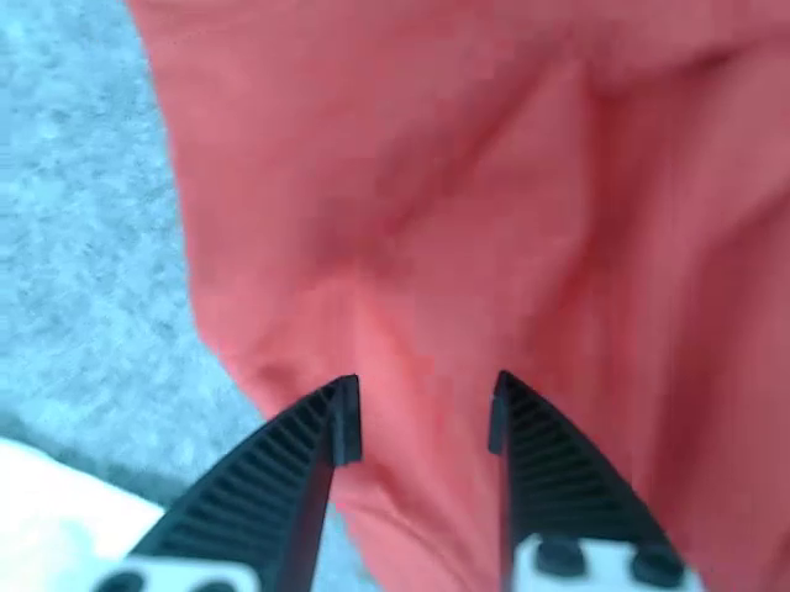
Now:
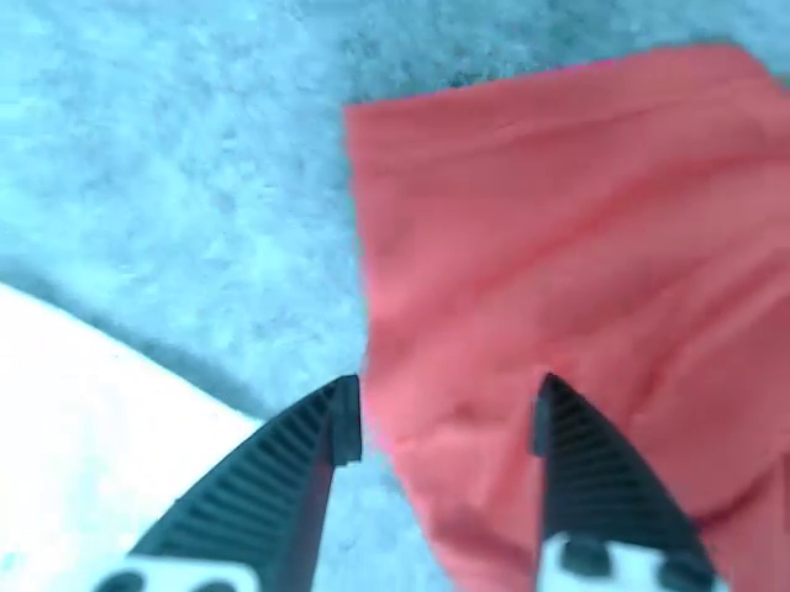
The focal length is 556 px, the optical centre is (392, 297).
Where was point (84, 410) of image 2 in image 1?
[61, 539]
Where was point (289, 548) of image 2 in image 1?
on the gripper
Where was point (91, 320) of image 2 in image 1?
[60, 451]
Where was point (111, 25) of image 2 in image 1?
[41, 185]
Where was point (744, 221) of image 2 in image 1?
[661, 291]
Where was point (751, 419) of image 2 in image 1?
[703, 484]
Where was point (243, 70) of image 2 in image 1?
[165, 209]
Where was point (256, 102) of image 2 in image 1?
[181, 236]
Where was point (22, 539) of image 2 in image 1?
out of view
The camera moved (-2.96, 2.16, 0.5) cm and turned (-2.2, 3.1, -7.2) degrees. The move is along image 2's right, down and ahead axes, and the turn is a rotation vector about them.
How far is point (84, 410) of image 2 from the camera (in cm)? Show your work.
Match in image 1: (61, 539)
Lens distortion: small
With the camera's turn undone = (61, 539) rotated by (2.2, -3.1, 7.2) degrees = (-3, 476)
Shift in x = -3 - 84 = -87 px
Pixels from centre = -3 - 392 = -395 px
Depth = (focal length * move right - pixels from centre * move ahead) / shift = (556 * (-2.96) - (-395) * 0.5) / (-87) = (-1645.76 - (-197.5)) / (-87) = -1448.26 / (-87) = 16.6 cm
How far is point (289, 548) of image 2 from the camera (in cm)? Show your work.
Match in image 1: it moves with the camera, so can't triangulate
Estimated depth: about 8.4 cm
